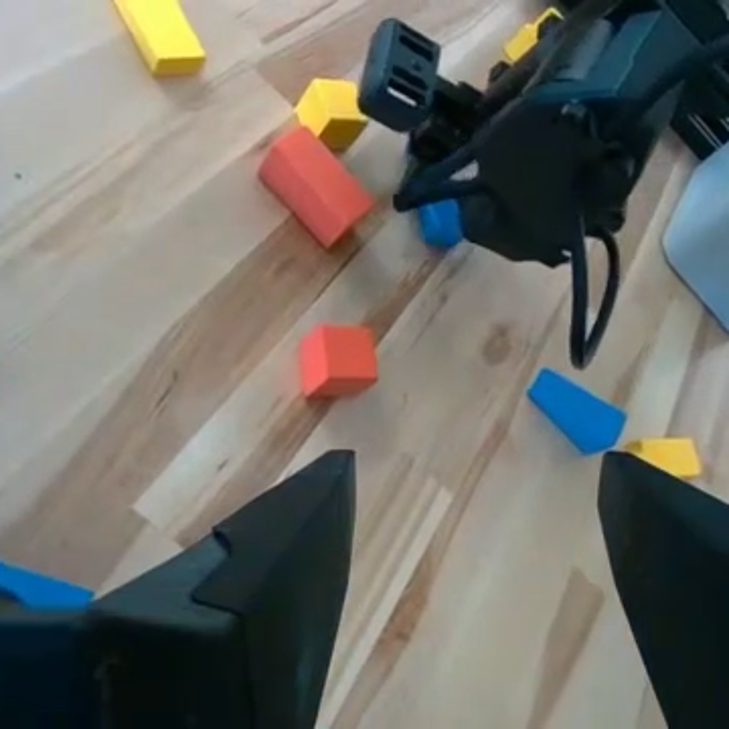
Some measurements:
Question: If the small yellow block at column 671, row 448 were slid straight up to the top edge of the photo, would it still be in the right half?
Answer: yes

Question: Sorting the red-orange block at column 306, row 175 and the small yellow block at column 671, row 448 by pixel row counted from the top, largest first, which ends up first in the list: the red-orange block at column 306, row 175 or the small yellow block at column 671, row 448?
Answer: the small yellow block

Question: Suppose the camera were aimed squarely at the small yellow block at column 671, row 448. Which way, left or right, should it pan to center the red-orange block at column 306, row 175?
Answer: left

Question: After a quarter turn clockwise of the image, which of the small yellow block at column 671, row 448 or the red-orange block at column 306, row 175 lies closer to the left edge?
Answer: the small yellow block

